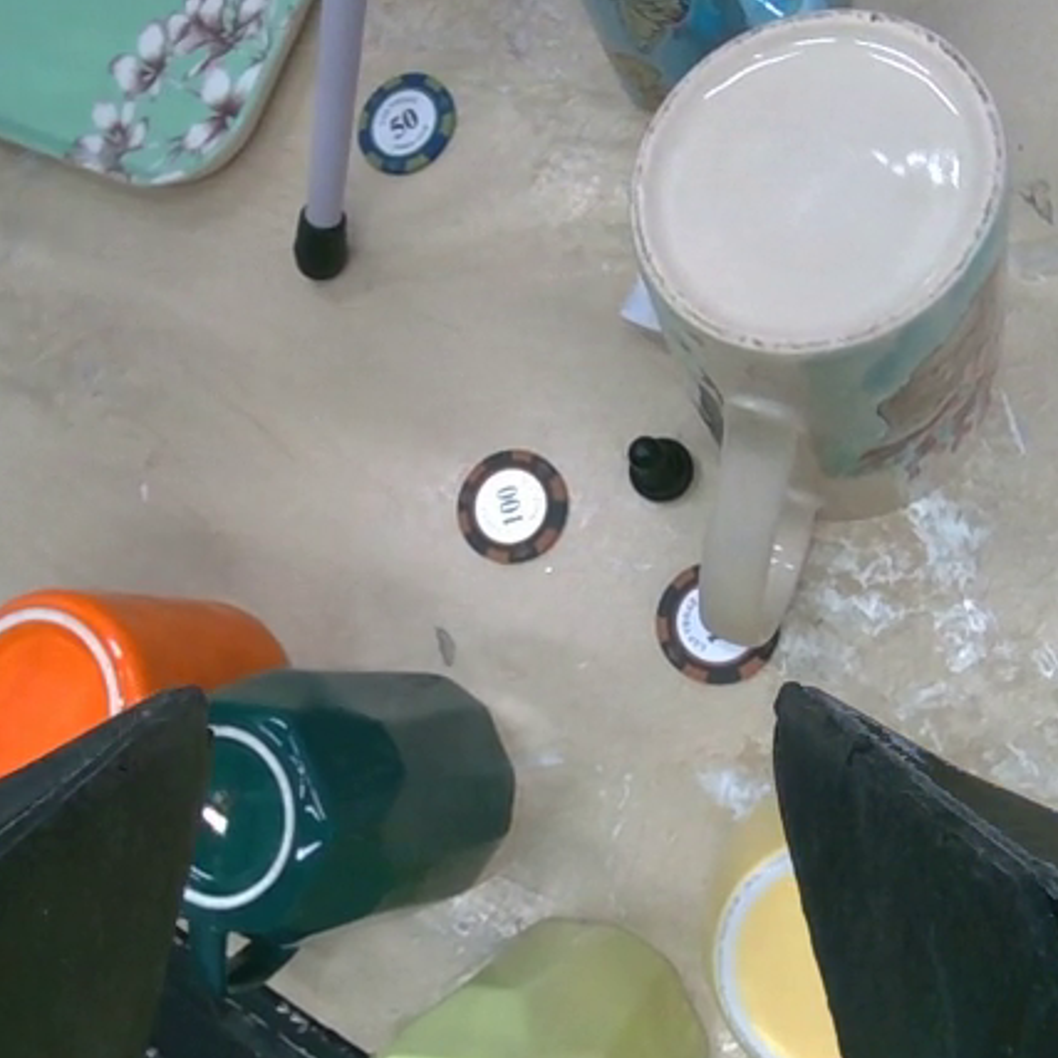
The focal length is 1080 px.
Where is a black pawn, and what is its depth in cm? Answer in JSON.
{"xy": [660, 459], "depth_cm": 33.5}
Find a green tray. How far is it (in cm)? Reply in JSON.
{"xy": [112, 68], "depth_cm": 46.1}
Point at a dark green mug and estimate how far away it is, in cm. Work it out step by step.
Location: (360, 799)
Endpoints: (268, 673), (376, 913)
Size in the image = sqrt((376 - 268)^2 + (913 - 673)^2) = 263 px
Physical size ≈ 7.2 cm
Depth = focal length * physical size / size in the image = 1080 * 7.2 / 263 = 29.6 cm
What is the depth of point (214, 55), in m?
0.442
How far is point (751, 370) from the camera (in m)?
0.226
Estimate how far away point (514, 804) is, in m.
0.365
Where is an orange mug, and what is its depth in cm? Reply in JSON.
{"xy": [75, 652], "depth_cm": 33.3}
